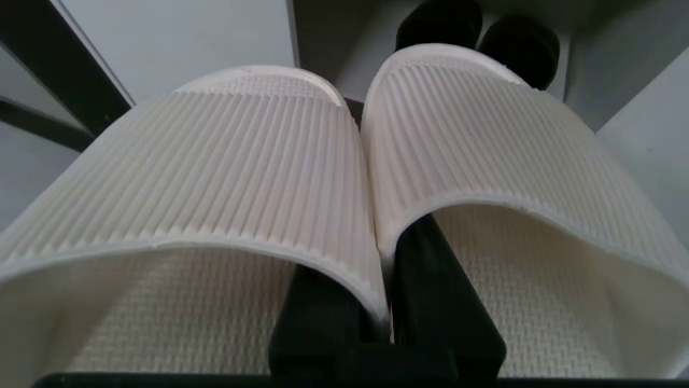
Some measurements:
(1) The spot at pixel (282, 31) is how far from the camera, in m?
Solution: Depth: 0.354 meters.
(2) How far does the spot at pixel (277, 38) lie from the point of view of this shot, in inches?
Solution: Its depth is about 14.2 inches.
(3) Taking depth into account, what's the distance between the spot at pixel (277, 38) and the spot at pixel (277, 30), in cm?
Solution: I'd say 0.8 centimeters.
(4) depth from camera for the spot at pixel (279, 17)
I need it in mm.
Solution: Approximately 345 millimeters.
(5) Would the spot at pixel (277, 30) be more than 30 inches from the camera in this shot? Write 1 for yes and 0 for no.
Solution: 0
